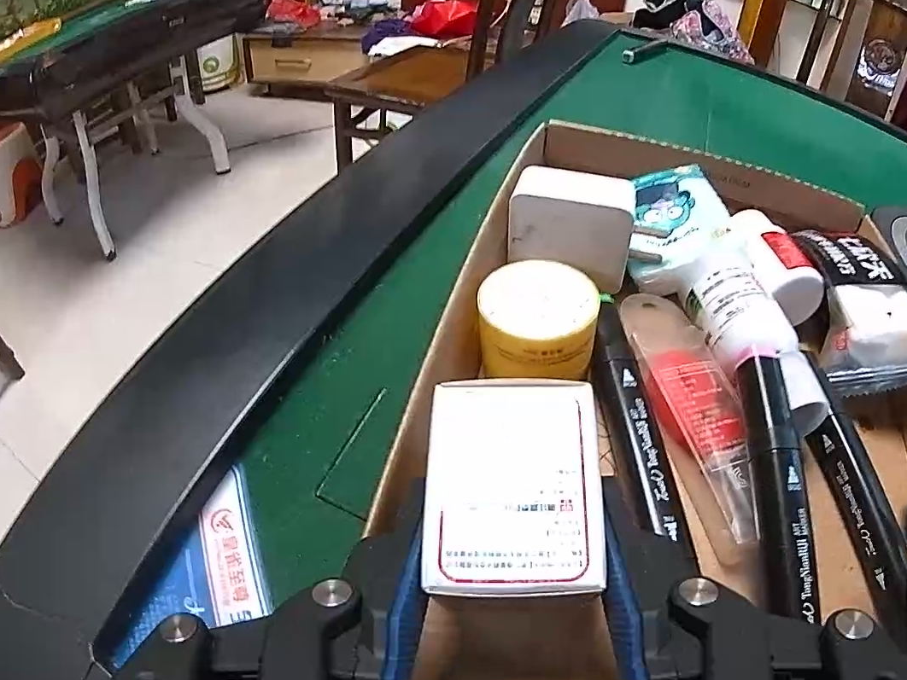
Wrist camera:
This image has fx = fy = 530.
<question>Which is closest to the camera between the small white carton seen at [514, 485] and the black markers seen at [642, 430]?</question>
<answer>The small white carton is nearer.</answer>
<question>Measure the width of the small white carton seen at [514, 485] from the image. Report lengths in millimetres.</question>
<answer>Close to 34 millimetres.</answer>
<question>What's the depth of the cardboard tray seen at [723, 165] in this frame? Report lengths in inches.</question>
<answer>10.4 inches.</answer>
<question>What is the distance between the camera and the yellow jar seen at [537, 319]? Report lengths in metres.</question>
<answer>About 0.164 metres.</answer>
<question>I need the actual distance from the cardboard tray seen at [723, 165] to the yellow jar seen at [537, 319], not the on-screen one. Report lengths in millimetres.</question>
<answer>Looks like 175 millimetres.</answer>
